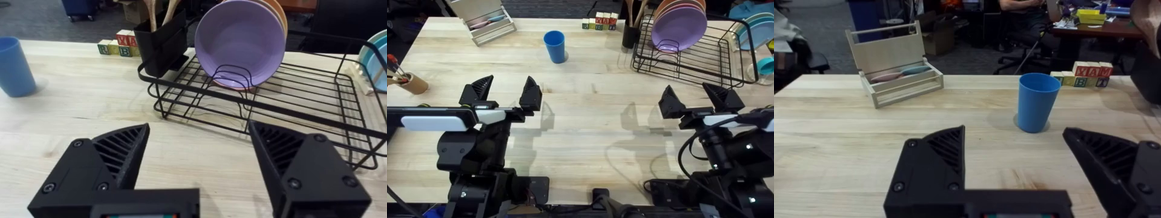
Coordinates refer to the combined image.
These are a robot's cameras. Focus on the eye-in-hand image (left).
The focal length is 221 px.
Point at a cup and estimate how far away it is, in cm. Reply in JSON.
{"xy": [15, 67], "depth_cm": 42.3}
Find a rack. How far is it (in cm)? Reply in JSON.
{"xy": [255, 103], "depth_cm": 30.7}
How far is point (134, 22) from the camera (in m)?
3.178
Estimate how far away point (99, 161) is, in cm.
12.7
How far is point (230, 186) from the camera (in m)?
0.312
